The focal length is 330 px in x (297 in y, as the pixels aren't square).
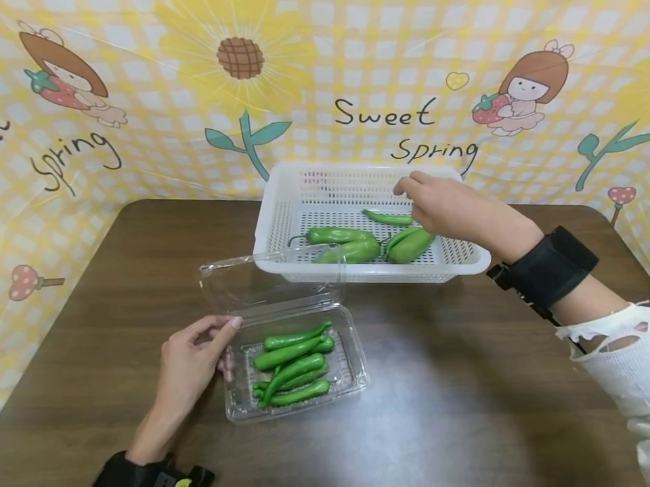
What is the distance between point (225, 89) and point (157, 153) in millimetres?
181

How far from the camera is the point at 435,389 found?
45.0 cm

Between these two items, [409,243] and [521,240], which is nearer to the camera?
[521,240]

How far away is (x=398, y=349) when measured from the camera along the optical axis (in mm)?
489

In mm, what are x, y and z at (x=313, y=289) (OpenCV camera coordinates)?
(-16, 74, 475)

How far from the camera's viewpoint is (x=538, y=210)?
694 mm

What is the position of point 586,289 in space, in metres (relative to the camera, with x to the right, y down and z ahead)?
(0.236, 0.046, 0.277)

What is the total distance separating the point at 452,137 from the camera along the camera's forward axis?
557mm

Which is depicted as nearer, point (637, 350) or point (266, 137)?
point (637, 350)

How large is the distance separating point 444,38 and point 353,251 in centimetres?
35.6

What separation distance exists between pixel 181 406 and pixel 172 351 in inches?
2.62

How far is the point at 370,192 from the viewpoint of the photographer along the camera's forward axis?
0.656 meters

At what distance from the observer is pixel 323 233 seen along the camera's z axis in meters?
0.593

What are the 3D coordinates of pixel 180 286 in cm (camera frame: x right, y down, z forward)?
(-23.9, 8.0, 57.6)

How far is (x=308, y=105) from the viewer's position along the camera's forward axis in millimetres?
500

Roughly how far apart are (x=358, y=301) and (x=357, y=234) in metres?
0.134

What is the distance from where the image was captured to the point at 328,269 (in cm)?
47.4

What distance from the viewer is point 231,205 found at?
72.3 cm

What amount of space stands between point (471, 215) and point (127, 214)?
699 millimetres

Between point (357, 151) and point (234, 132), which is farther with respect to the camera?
point (357, 151)

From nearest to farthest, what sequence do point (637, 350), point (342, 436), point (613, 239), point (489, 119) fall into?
point (637, 350), point (342, 436), point (489, 119), point (613, 239)

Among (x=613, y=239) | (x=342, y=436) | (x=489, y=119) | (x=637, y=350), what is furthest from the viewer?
(x=613, y=239)

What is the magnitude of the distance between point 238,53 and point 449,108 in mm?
310
